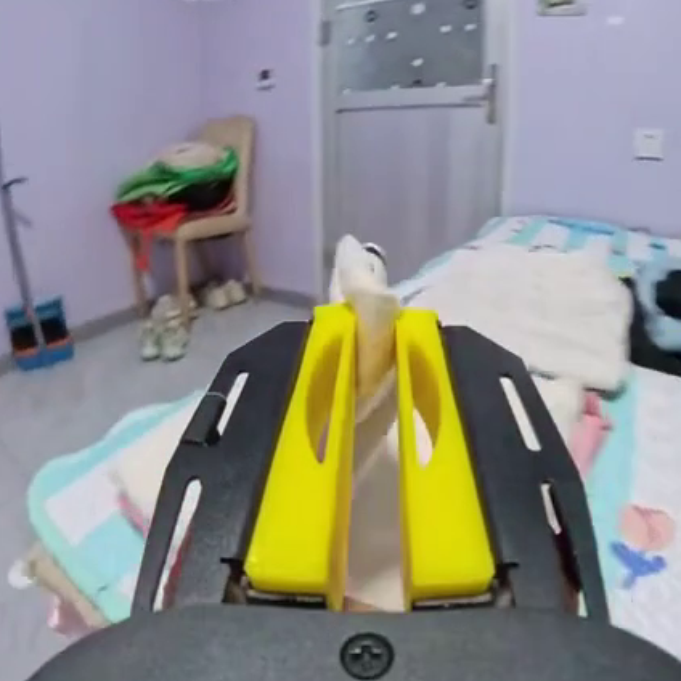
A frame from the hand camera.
From where the camera is, is the spot at pixel (x=575, y=74) the more distant one compared to the spot at pixel (x=199, y=318)? Return JSON. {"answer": false}
Checking: how far is the spot at pixel (x=106, y=116) from my camera right now in centimeters? Return JSON. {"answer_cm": 215}
how far between the spot at pixel (x=106, y=116) and the spot at pixel (x=575, y=74)
[centimeters] Return JSON. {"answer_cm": 237}
camera distance: the spot at pixel (x=466, y=151) less than the spot at pixel (x=598, y=492)? Return JSON. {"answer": false}
Guess how far the spot at pixel (x=468, y=187) is from the lens. [centimeters] Return JSON. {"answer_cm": 194}
